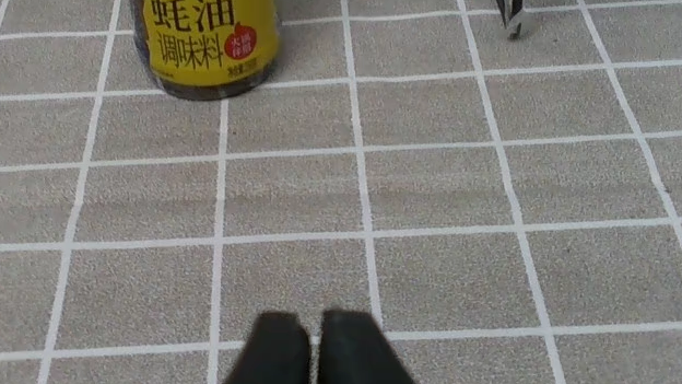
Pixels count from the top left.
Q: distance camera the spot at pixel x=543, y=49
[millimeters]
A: The spot at pixel x=543, y=49 lies at roughly 380 millimeters from the camera.
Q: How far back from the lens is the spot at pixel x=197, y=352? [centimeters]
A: Along the camera's viewing axis, the spot at pixel x=197, y=352 is 28.3 centimeters out.
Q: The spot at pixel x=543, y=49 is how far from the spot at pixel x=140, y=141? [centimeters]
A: As the crow flies, the spot at pixel x=140, y=141 to the spot at pixel x=543, y=49 is 15.7 centimeters.
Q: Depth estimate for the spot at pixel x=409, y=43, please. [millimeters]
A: Relative to the camera, the spot at pixel x=409, y=43 sits at a depth of 385 millimeters.
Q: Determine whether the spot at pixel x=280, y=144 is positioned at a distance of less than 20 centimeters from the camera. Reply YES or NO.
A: NO
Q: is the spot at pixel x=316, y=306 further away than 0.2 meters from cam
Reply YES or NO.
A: YES
